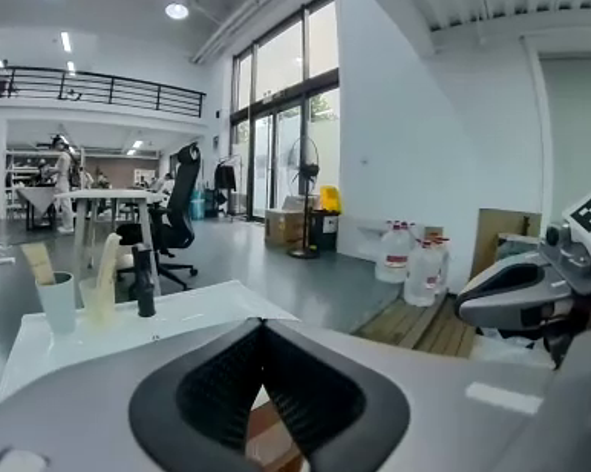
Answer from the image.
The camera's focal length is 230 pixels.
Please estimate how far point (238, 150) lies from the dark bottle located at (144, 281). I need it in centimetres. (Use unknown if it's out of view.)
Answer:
512 cm
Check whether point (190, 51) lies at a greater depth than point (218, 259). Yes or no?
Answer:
yes
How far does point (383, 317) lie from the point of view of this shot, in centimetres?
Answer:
163 cm
